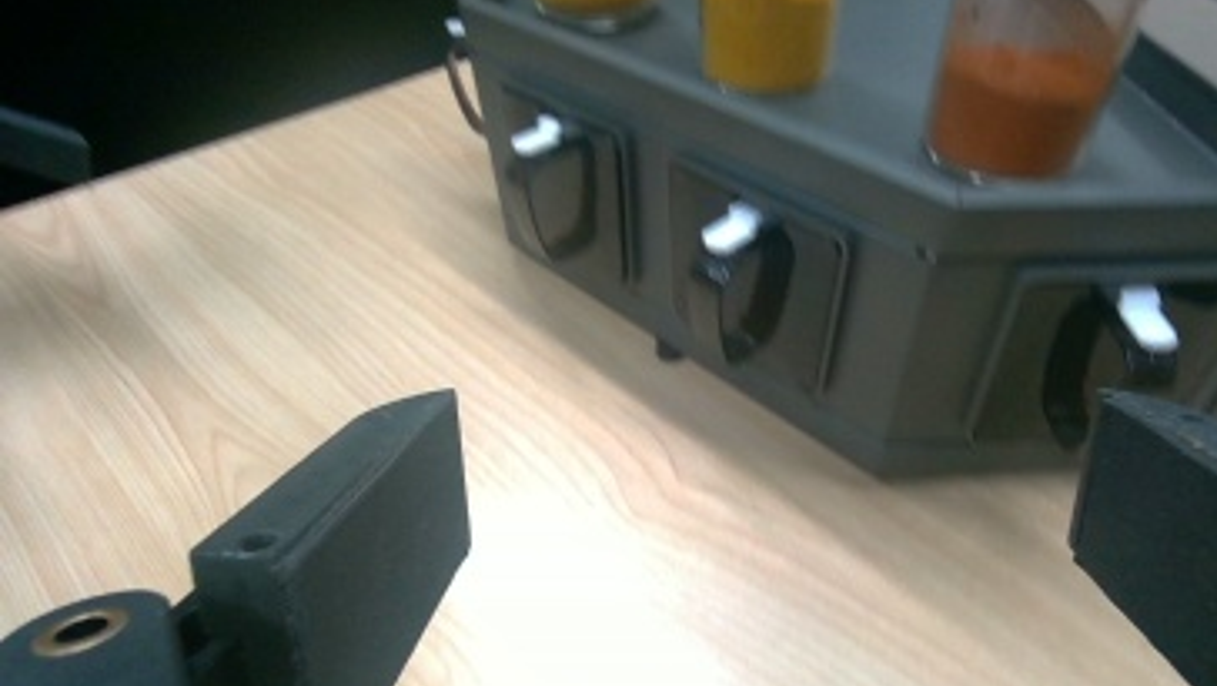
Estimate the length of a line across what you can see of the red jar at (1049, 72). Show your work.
Physical span ≈ 5.6 cm
Edges: (942, 48), (1112, 87)
Span in the image = √((1112 − 942)² + (87 − 48)²) = 174 px
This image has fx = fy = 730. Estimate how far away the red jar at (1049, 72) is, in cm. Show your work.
Distance from the camera = focal length × physical span ÷ span in the image = 730 × 5.6 ÷ 174 = 23.5 cm
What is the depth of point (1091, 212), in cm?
21.8
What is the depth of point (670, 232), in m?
0.320
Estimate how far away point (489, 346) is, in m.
0.385
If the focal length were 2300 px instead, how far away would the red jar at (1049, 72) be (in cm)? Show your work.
Distance from the camera = focal length × physical span ÷ span in the image = 2300 × 5.6 ÷ 174 = 74.0 cm
